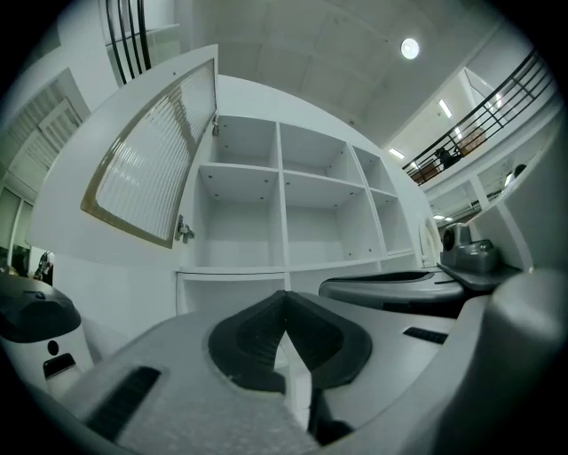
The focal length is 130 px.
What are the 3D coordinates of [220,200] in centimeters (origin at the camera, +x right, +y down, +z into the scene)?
(-28.9, -11.5, 56.9)

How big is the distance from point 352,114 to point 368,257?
483.4 cm

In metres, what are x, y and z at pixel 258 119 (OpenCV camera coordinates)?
(-0.116, -0.480, 0.508)

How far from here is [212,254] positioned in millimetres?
497

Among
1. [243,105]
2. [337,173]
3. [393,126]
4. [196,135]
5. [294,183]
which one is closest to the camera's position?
[196,135]

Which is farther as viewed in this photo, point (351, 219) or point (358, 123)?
point (358, 123)

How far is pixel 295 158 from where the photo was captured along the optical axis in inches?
30.00

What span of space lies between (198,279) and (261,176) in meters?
0.368

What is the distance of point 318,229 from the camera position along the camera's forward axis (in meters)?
0.679

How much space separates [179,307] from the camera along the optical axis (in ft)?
0.797

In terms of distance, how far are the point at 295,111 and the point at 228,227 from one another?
1.296 metres

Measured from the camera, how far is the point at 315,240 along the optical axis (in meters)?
0.654

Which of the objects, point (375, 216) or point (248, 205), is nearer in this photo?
point (375, 216)

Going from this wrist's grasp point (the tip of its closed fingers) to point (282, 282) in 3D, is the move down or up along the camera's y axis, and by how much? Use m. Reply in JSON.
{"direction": "down", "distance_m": 0.098}

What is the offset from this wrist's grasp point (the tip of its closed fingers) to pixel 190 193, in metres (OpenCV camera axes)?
(-0.277, -0.146, 0.223)

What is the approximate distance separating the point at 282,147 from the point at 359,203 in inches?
19.70

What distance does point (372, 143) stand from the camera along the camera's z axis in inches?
54.52

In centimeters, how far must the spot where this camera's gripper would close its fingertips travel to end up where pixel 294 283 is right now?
47.5

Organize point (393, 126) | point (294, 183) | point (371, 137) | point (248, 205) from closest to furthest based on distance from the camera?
point (294, 183), point (248, 205), point (393, 126), point (371, 137)

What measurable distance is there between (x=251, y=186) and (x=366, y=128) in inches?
205.27

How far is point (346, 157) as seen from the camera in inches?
25.75

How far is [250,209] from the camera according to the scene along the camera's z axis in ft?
1.998

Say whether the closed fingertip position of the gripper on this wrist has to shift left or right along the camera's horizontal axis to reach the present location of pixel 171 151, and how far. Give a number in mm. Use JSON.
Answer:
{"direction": "left", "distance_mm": 240}

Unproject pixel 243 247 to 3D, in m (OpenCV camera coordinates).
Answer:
(-0.171, 0.092, 0.545)

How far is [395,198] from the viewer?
629 mm

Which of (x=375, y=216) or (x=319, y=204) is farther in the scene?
(x=319, y=204)

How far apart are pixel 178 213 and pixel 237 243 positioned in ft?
0.969
